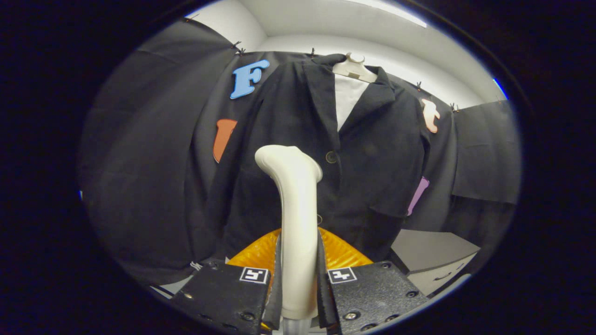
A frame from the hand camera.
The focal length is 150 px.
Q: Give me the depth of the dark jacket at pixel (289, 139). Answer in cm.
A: 25.5cm
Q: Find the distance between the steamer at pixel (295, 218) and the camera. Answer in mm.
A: 115mm
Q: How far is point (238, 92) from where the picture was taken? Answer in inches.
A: 29.8in
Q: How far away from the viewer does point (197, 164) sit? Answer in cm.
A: 72.4cm
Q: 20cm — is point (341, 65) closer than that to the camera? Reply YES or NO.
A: NO
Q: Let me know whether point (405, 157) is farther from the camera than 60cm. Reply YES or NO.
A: NO
